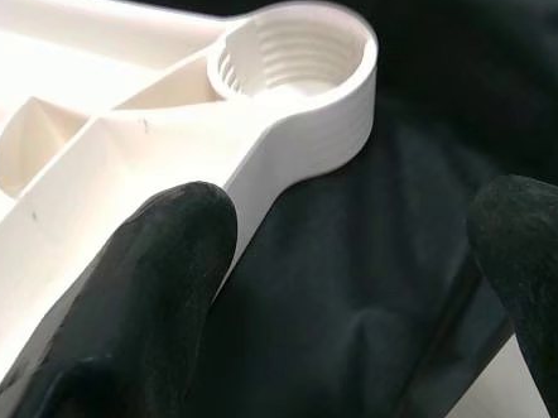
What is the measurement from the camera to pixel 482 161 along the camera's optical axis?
165 millimetres

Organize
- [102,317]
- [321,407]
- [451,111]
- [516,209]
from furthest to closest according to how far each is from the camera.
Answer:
[451,111] → [321,407] → [516,209] → [102,317]

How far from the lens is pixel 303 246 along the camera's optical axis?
0.507 ft

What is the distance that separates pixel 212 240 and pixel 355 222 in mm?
73

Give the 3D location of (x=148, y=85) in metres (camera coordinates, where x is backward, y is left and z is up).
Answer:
(-0.165, 0.042, 0.040)

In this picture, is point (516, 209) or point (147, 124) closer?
point (516, 209)

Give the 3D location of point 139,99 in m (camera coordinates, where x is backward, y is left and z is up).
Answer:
(-0.163, 0.044, 0.035)

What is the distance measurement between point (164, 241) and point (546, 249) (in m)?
0.06

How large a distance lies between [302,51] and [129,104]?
6.0cm

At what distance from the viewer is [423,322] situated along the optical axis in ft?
0.47

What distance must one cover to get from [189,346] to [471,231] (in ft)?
0.19

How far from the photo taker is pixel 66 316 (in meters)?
0.06

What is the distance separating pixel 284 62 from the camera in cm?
17.7

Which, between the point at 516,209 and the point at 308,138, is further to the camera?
the point at 308,138

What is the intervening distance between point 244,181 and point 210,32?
61mm

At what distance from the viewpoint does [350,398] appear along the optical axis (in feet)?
0.44

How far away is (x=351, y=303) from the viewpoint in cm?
14.5

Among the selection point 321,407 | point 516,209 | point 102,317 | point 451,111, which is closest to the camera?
point 102,317

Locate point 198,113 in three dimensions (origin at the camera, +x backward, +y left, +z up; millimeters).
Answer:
(-150, 23, 28)

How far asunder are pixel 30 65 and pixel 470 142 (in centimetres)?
16.4

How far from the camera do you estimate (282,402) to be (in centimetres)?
13.3

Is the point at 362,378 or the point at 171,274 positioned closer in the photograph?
the point at 171,274

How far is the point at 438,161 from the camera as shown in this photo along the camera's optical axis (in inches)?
6.51
